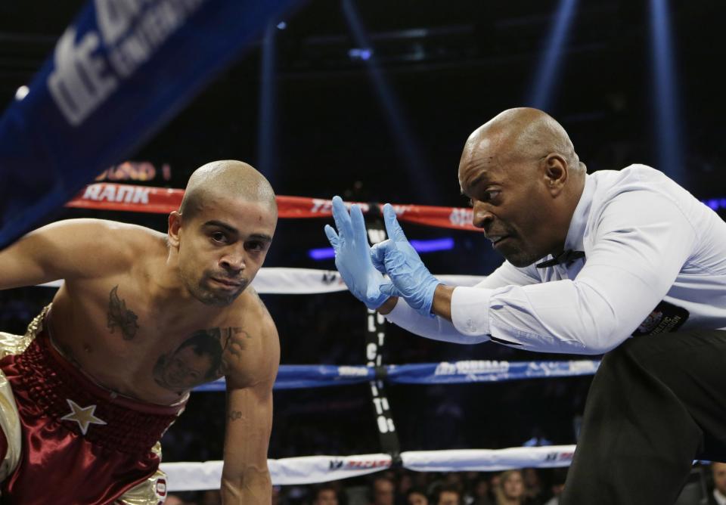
The vector from the gold star on trunks at x=82, y=416 to the black bow tie at x=562, y=258 has a length of 3 ft.
